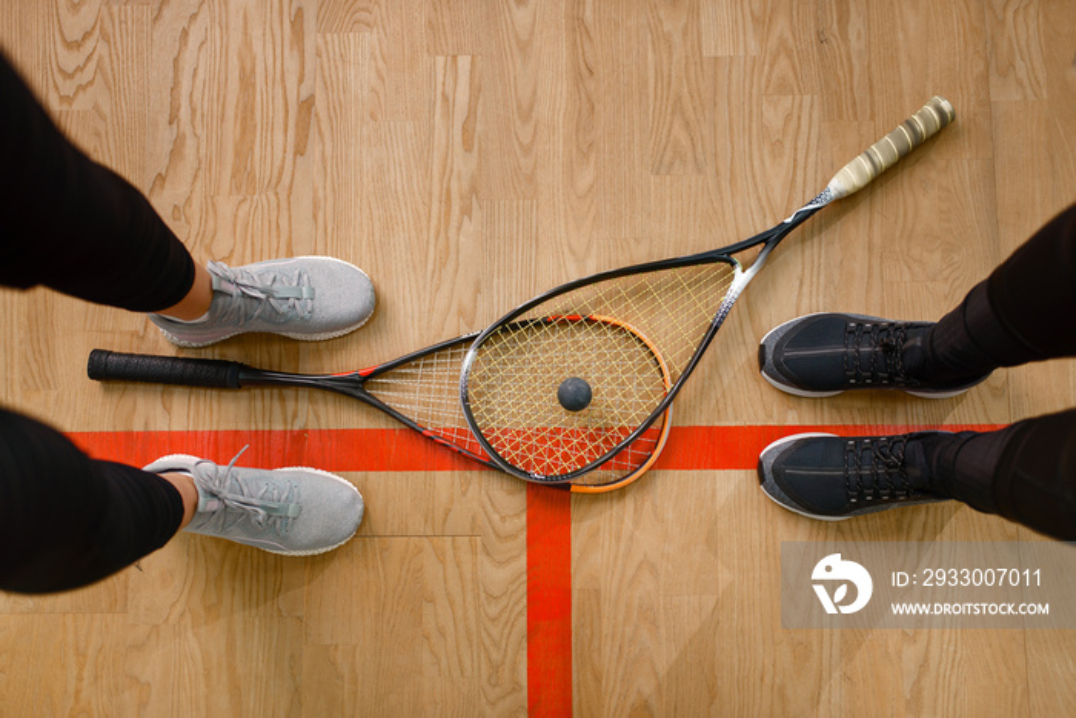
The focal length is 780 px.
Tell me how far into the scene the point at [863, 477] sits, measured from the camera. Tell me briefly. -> Close to 33.8in.
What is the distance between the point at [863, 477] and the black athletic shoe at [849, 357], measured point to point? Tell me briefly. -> Approximately 5.3in.
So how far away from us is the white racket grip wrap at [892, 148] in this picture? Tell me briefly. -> Estimated at 35.6in.
